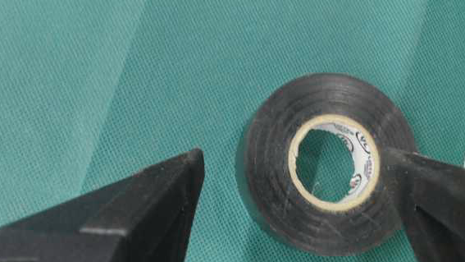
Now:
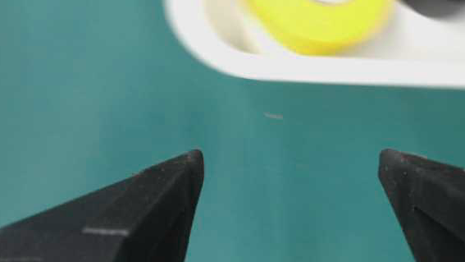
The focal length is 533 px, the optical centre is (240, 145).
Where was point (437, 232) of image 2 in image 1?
on the gripper
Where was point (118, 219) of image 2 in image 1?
on the gripper
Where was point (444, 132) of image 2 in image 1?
out of view
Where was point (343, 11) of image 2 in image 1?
out of view
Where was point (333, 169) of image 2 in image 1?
out of view
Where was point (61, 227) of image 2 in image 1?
on the gripper
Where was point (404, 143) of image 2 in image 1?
out of view
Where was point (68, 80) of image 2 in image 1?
out of view
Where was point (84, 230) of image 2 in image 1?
on the gripper
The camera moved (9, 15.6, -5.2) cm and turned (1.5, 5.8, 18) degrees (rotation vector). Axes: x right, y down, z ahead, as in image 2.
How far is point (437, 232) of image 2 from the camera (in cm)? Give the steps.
Match in image 1: it moves with the camera, so can't triangulate
Depth: about 13.0 cm
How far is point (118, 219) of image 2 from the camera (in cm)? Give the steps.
Match in image 1: it moves with the camera, so can't triangulate
Depth: about 8.9 cm
